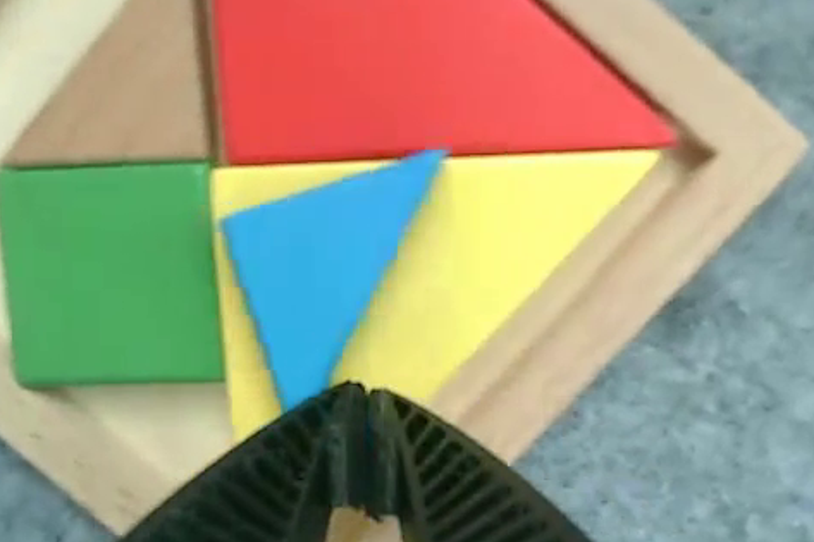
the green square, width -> Probably around 3.3 centimeters.
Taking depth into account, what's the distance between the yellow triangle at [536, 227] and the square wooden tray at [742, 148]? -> I get 3.2 centimeters.
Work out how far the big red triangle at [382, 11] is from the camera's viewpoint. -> Approximately 11.3 centimeters.
